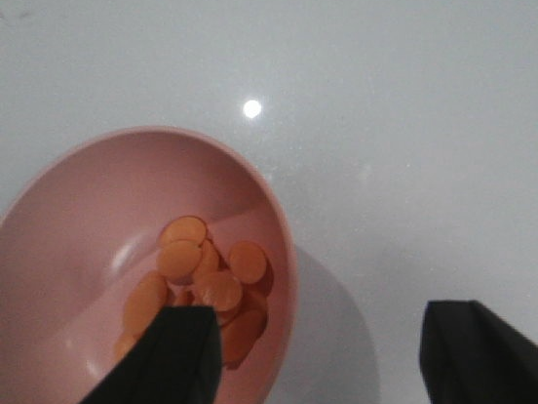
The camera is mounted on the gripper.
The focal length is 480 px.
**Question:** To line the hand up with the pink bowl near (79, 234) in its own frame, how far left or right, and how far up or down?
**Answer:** Left 11.4 cm, then down 2.3 cm.

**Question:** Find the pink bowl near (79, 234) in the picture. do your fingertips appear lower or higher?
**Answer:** Lower.

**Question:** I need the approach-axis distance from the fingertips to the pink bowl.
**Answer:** ~11.4 cm.

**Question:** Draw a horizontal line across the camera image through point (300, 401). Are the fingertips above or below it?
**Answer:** Above.

